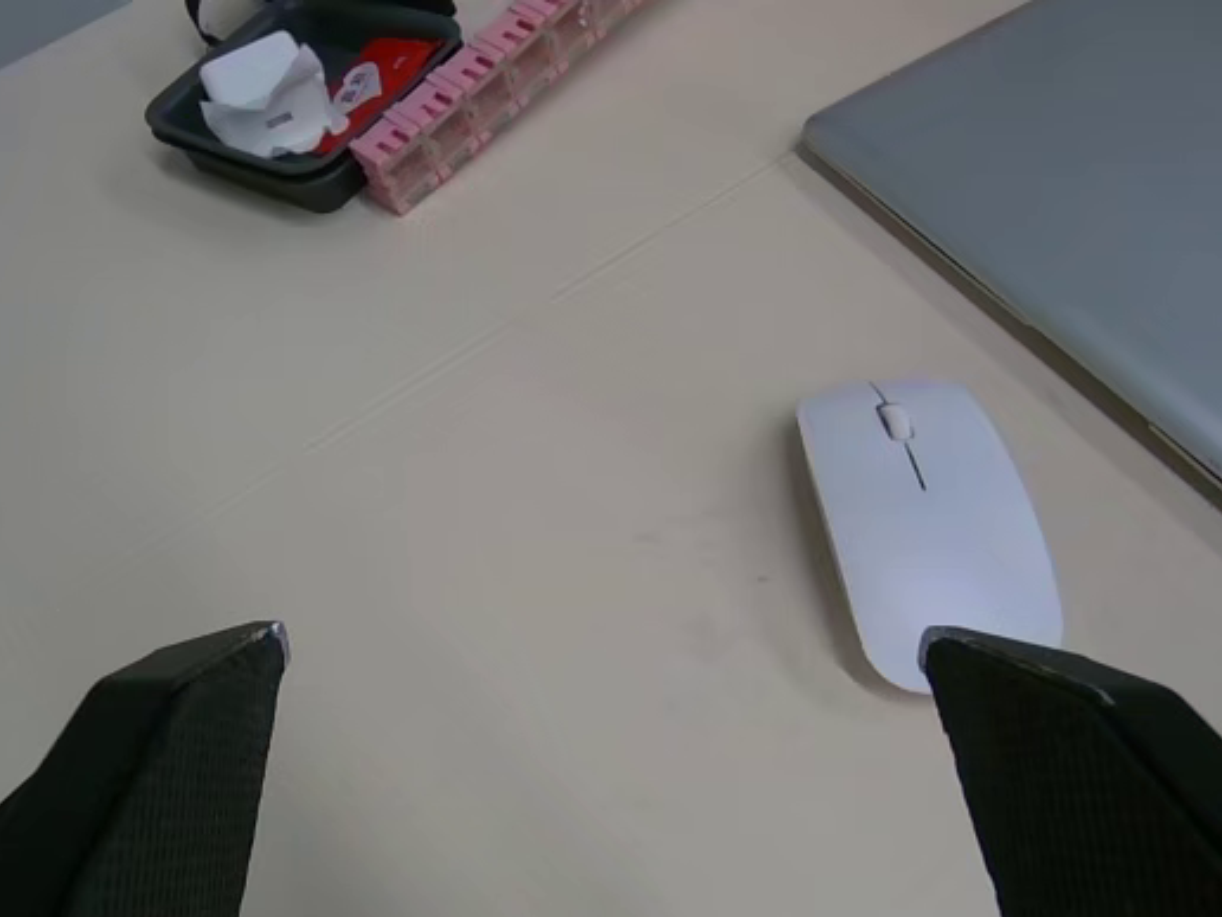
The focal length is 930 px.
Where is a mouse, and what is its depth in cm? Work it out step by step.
Position in the image: (934, 534)
Endpoints: (833, 555), (1029, 497)
Apparent span = √((1029 - 833)² + (555 - 497)²) = 204 px
Actual span ≈ 5.7 cm
Distance from the camera = focal length × actual span / apparent span = 930 × 5.7 / 204 = 26.0 cm
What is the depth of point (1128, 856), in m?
0.068
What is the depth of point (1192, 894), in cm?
6.2
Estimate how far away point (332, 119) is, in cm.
42.2
